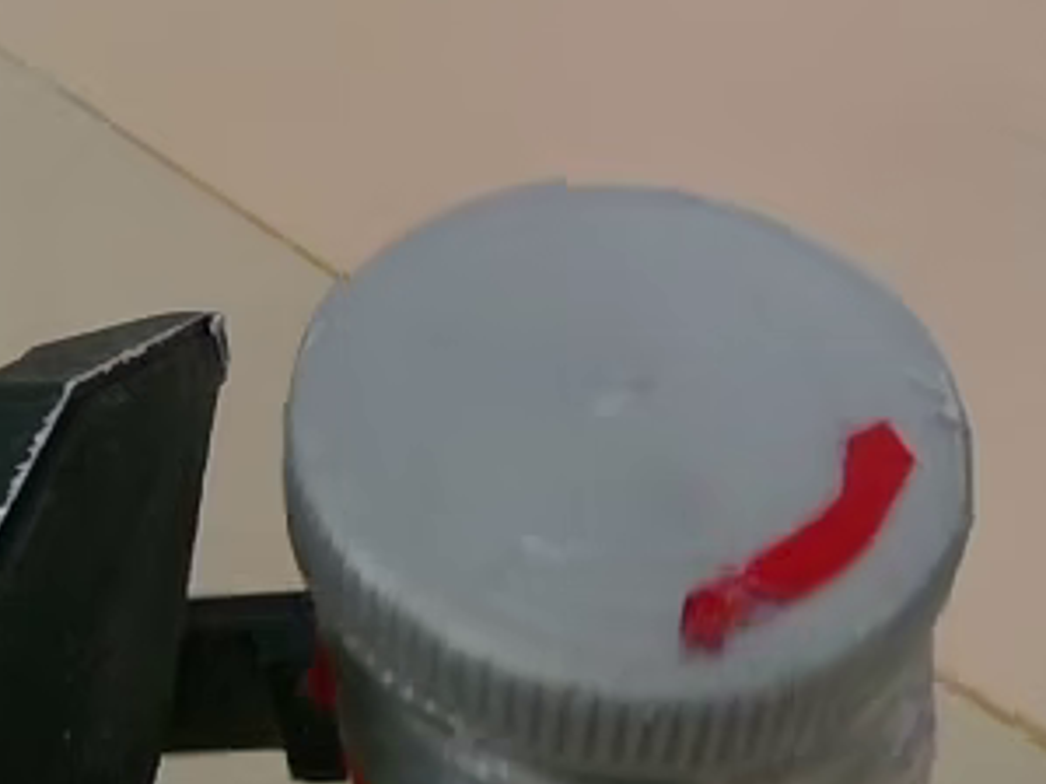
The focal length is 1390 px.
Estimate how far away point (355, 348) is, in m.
0.087
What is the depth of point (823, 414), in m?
0.083
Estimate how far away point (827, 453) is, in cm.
8.1
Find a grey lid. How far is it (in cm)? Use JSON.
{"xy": [620, 442], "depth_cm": 8.0}
